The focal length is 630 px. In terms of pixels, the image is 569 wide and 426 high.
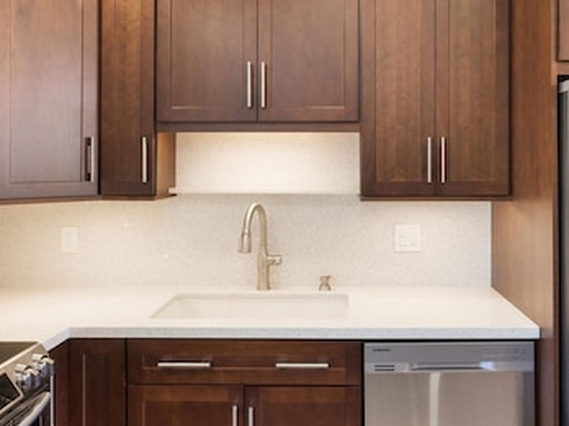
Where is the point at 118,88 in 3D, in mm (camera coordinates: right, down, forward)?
(-644, -482, 2387)

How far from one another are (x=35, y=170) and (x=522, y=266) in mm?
1770

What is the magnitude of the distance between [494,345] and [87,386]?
135cm

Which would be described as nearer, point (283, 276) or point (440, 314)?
point (440, 314)

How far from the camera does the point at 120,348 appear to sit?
2.12 metres

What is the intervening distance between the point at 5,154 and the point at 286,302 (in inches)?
48.8

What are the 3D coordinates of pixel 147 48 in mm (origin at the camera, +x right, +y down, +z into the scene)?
(-529, -639, 2375)

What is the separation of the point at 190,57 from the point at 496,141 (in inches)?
47.3

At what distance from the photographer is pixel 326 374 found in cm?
214

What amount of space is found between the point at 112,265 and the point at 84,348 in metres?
0.67

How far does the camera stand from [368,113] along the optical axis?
7.84 ft

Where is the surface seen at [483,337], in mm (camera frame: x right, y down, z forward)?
(644, 399, 2119)

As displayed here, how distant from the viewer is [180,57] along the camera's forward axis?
7.82ft

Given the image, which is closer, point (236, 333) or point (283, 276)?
point (236, 333)

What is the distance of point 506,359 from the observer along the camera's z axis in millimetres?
2132

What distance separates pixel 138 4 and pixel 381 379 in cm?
163

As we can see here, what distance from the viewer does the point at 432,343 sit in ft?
6.97

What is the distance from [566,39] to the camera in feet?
6.30

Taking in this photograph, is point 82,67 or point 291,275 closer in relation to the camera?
point 82,67

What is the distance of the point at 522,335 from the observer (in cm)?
211

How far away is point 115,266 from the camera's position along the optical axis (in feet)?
9.01
